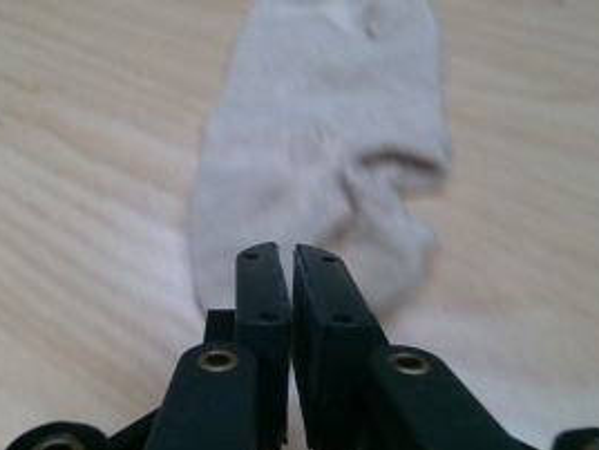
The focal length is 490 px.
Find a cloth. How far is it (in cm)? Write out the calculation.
Position in the image: (327, 139)
Endpoints: (203, 153), (448, 156)
Size in the image = √((448 − 203)² + (156 − 153)²) = 245 px
Actual size ≈ 8.4 cm
Depth = focal length × actual size / size in the image = 490 × 8.4 / 245 = 16.8 cm
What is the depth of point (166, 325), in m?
0.14
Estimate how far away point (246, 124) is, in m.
0.18
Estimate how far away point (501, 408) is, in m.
0.12
